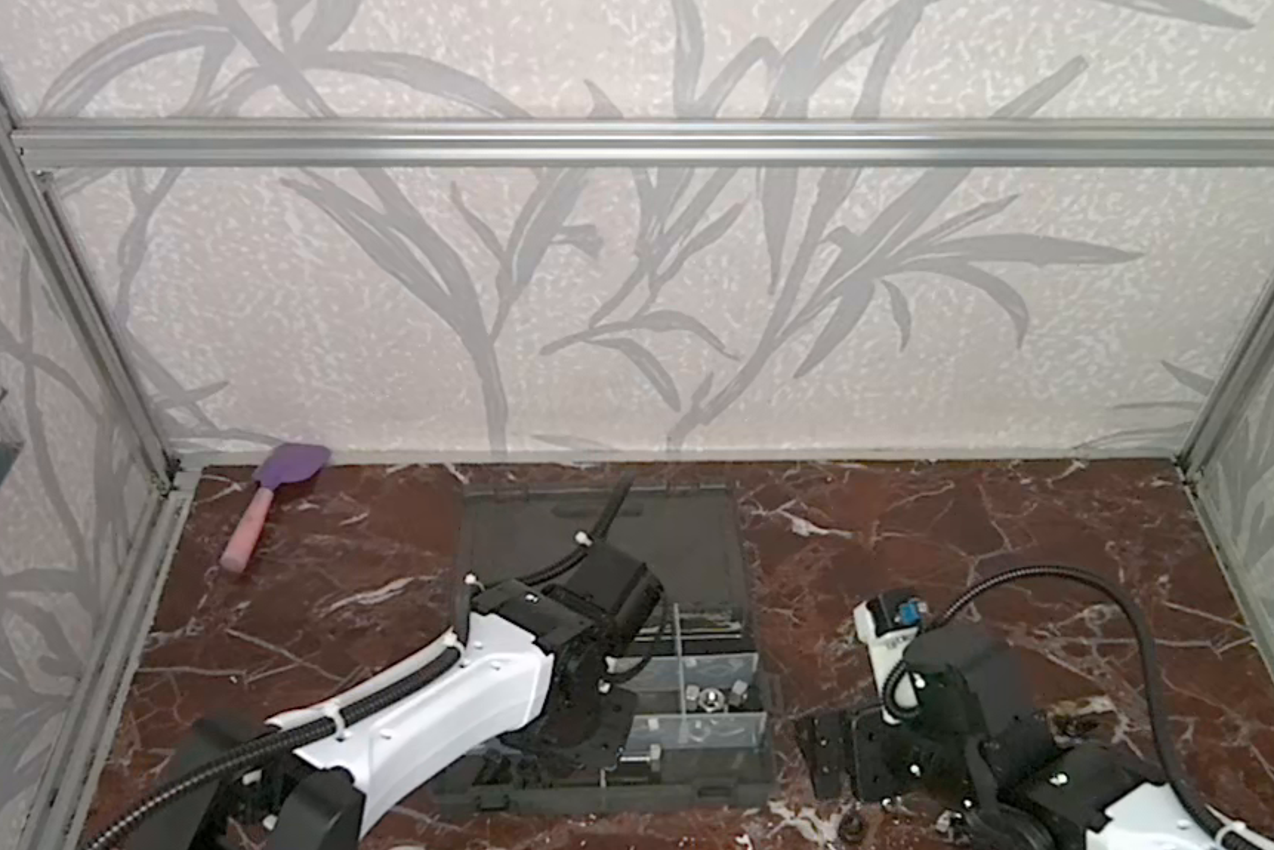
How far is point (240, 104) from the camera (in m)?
0.96
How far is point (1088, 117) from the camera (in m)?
0.98
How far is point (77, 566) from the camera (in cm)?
112.0
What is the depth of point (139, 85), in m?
0.94
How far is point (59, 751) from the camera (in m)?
1.06
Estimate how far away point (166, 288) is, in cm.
110.0
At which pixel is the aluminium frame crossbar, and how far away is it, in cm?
(1251, 145), 96.5 cm
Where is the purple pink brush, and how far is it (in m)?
(293, 459), 1.255 m
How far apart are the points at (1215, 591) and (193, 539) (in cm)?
108.6
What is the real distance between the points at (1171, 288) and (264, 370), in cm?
96.2
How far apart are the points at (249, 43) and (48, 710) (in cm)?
64.7
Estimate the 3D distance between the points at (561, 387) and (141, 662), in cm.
51.9
